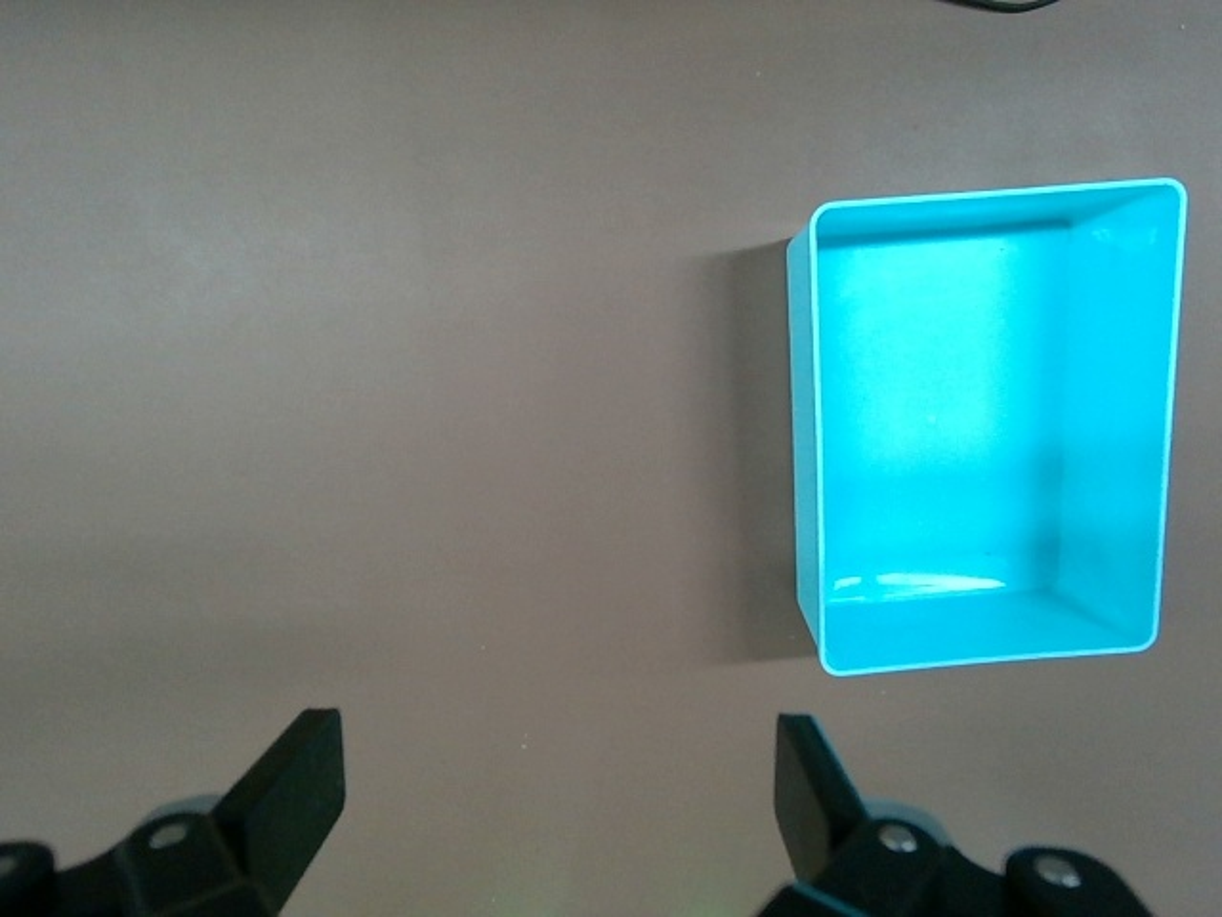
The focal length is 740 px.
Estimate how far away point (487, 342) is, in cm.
57.8
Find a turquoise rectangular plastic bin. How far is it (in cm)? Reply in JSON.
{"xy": [982, 339], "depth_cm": 58.2}
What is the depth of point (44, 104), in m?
0.542
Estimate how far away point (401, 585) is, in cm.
61.2
